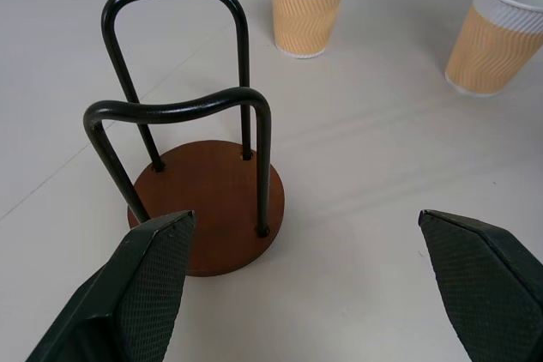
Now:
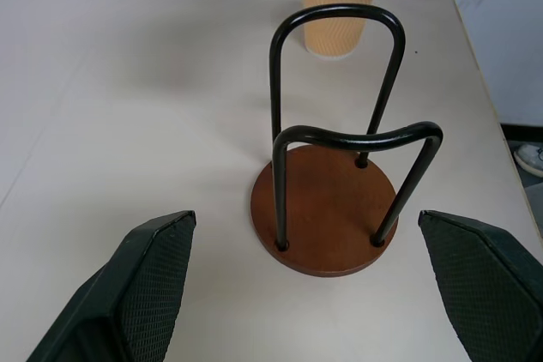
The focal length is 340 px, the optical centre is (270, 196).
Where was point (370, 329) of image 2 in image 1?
out of view
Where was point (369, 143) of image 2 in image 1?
moved
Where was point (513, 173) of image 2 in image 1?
out of view
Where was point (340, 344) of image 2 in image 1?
out of view
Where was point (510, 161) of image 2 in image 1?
out of view
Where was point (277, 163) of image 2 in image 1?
moved
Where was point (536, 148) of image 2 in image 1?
out of view
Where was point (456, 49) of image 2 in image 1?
out of view
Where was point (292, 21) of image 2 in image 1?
moved
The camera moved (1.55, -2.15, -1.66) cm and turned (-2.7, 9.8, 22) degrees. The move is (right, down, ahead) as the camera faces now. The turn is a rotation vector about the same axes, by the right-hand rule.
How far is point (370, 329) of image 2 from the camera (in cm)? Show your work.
Same point in image 1: out of view, so can't triangulate
Depth by eye ≈ 20.8 cm
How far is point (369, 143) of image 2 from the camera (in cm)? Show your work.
Same point in image 1: it moved, so can't triangulate
Depth by eye ≈ 12.1 cm
